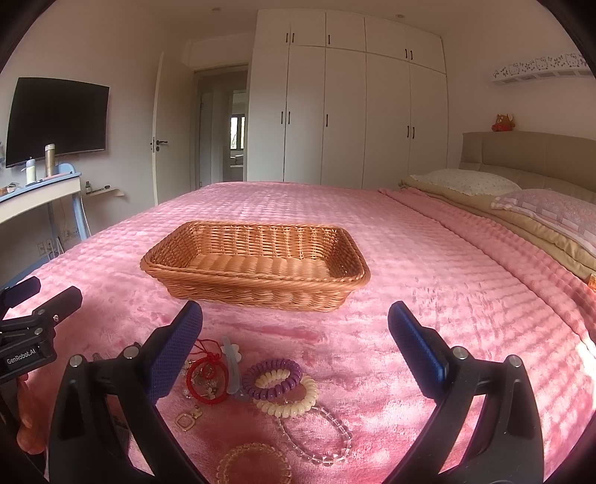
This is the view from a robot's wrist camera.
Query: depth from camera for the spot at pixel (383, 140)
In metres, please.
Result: 1.967
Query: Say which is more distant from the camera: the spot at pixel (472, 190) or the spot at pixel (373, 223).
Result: spot at pixel (472, 190)
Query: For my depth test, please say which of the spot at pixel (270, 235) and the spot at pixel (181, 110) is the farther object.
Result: spot at pixel (181, 110)
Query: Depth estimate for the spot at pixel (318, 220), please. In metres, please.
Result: 0.665
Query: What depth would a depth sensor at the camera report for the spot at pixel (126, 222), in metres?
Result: 0.582
